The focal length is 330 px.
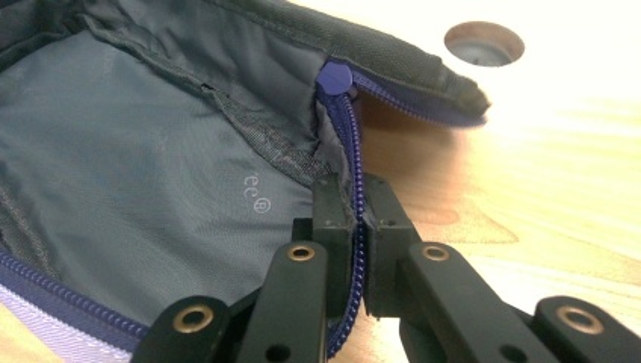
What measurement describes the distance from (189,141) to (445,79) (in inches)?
3.78

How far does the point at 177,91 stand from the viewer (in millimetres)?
154

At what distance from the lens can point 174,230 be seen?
0.10 meters

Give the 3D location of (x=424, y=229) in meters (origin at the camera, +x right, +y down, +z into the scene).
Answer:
(0.048, 0.022, 0.151)

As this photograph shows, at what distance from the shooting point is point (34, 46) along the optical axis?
0.18 m

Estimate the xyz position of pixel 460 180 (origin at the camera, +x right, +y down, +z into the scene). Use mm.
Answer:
(70, 0, 163)

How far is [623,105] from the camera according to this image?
181mm

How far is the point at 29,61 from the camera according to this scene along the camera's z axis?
17.4 cm

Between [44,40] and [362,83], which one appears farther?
[44,40]

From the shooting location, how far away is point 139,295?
0.09m

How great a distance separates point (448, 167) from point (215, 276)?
12.5 centimetres

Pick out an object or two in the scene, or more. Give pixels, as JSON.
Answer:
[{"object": "zipper", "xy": [348, 144]}]

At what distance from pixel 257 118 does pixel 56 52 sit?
0.439 ft

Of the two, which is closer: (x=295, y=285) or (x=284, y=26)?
(x=295, y=285)

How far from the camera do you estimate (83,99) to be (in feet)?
0.51

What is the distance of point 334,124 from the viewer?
0.306 ft

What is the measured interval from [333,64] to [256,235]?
54 mm
